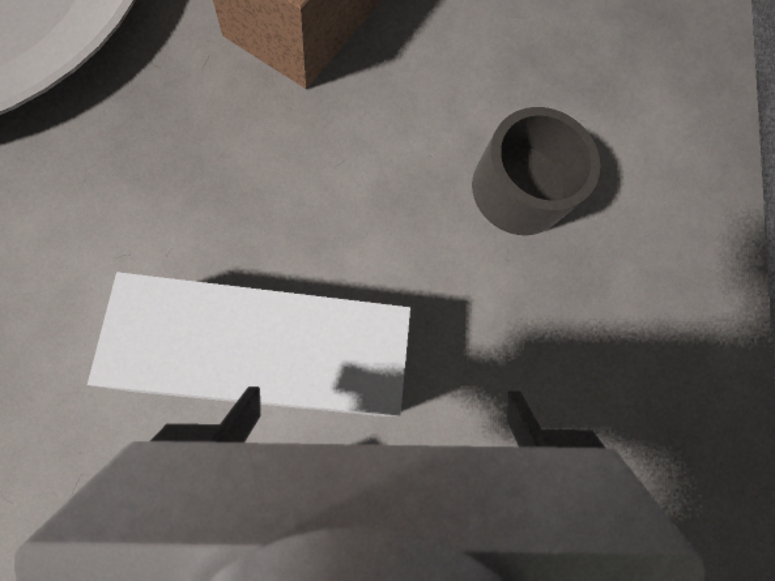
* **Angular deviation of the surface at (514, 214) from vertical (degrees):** 1 degree
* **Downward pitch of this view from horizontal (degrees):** 75 degrees
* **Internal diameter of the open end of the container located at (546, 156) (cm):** 4.5 cm
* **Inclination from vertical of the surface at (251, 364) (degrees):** 90 degrees
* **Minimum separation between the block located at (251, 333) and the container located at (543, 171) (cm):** 7.5 cm
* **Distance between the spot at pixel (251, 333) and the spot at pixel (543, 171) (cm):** 17.5 cm
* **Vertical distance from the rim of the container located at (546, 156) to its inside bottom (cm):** 3.0 cm
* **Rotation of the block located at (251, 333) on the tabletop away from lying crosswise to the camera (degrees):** 6 degrees
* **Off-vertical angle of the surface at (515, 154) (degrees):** 88 degrees
